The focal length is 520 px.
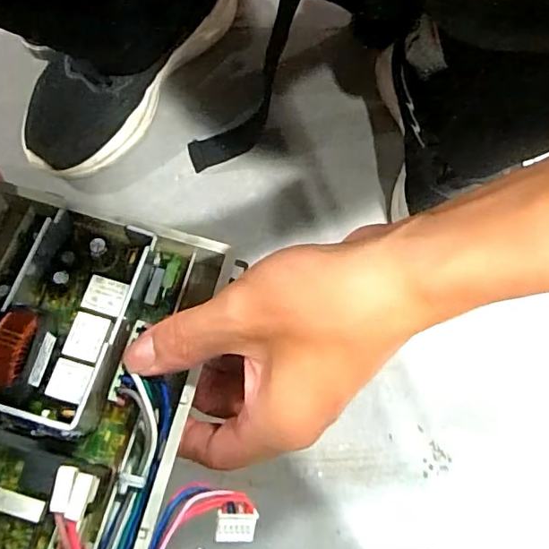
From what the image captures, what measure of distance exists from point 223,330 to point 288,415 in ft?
0.122

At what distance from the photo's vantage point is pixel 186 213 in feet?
1.468

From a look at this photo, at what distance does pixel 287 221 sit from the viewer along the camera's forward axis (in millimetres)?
447

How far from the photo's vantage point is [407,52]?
0.384 m

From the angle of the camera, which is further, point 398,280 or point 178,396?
point 178,396

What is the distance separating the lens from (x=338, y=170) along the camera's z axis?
1.515 feet

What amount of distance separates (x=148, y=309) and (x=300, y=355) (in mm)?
88

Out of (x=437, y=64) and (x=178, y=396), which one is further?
(x=437, y=64)

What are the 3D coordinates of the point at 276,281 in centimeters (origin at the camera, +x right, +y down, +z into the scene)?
(0.0, 0.0, 18.7)

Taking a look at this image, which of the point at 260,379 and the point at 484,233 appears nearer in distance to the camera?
the point at 484,233

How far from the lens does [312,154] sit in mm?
466

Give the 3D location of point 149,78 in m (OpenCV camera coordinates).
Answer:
(-0.110, -0.174, 0.431)

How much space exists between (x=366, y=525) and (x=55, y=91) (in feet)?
1.353

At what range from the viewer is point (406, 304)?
0.181m

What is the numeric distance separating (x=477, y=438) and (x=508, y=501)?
41mm

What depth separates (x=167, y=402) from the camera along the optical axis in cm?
22.5

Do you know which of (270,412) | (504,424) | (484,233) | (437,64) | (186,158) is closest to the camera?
(484,233)

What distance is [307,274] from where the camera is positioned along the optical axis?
18.5 centimetres

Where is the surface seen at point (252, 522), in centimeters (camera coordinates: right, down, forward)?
(-1.0, 9.9, 23.5)

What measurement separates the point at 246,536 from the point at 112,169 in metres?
0.328

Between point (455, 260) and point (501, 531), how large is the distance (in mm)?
284

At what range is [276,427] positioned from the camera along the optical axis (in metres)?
0.199

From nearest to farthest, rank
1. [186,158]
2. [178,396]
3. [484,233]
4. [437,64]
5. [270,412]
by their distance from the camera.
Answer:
[484,233] < [270,412] < [178,396] < [437,64] < [186,158]
